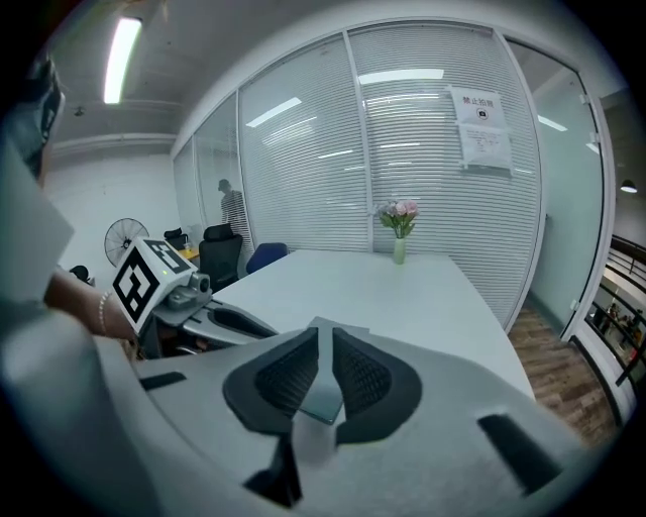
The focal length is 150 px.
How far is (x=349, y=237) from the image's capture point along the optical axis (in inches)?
38.45

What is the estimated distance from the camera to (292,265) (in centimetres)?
84.6

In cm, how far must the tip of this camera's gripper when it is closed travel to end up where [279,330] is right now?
32.5

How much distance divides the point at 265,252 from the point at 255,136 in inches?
38.85

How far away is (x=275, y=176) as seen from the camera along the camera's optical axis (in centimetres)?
106.3

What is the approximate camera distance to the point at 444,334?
0.921 feet

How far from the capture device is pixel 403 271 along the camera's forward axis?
2.071 ft

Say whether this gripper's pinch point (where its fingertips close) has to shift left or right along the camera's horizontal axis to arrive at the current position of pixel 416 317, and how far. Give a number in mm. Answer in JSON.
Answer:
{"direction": "right", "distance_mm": 251}

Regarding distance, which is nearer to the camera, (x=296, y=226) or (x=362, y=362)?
(x=362, y=362)

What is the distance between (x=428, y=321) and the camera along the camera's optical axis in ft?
1.096

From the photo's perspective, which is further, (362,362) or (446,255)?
(446,255)

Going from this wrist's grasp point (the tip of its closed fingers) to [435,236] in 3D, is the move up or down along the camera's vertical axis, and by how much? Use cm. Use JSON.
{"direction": "up", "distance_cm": 15.4}

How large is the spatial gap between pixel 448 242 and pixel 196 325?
3.355ft

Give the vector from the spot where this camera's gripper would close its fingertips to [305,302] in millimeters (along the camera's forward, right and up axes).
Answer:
(384, -61, -106)

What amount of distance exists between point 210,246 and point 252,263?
0.631m

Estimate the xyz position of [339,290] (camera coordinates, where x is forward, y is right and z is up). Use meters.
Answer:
(0.545, 0.051, -0.130)

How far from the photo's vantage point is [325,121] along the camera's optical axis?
78.3 centimetres

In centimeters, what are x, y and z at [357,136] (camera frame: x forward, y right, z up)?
(74.8, 18.7, 68.9)

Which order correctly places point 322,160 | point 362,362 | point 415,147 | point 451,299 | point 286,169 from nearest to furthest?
1. point 362,362
2. point 451,299
3. point 415,147
4. point 322,160
5. point 286,169

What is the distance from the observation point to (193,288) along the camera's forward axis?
138 millimetres

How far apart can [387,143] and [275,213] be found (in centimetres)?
92.9

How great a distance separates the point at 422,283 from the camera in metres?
0.515

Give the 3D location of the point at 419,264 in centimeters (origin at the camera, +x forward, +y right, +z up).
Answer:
(68.3, 46.4, -4.6)

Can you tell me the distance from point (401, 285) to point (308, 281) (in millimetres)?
373

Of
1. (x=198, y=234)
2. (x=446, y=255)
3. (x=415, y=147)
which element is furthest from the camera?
(x=198, y=234)

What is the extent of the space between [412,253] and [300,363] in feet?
3.000

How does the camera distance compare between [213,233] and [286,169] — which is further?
[213,233]
